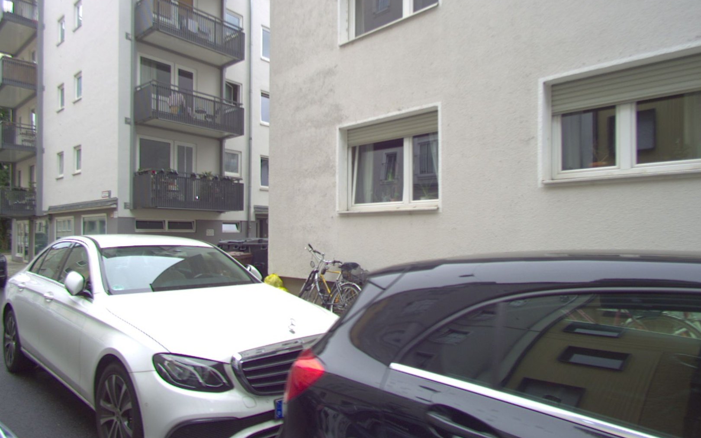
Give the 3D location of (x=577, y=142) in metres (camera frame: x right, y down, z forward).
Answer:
(2.79, -0.92, 5.36)

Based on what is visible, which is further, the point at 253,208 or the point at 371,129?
the point at 253,208

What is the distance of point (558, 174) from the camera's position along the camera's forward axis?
205 inches

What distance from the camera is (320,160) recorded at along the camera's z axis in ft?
25.2

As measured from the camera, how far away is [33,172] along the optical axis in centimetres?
2116

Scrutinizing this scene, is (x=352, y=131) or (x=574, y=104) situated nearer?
(x=574, y=104)

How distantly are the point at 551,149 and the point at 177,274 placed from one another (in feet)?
15.4

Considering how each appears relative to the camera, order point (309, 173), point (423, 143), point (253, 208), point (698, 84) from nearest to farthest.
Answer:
point (698, 84) → point (309, 173) → point (423, 143) → point (253, 208)

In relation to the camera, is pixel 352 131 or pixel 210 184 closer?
pixel 352 131

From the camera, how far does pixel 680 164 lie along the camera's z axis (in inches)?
175

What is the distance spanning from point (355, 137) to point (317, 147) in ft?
2.41

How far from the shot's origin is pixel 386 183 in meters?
7.20

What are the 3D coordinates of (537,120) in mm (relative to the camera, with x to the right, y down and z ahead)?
(2223, -1133, 5170)

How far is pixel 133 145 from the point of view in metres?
14.2

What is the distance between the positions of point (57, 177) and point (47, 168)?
1.48 meters

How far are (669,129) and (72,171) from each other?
2162 cm

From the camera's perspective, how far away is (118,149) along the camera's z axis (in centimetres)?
1408

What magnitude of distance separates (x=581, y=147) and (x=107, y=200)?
14.4 m

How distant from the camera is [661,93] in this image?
14.9ft

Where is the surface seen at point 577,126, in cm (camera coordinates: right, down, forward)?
(280, -111, 537)

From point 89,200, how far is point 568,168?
1594 cm

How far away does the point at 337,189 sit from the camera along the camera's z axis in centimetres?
738

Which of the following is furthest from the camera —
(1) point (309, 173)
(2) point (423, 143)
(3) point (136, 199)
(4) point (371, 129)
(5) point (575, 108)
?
(3) point (136, 199)
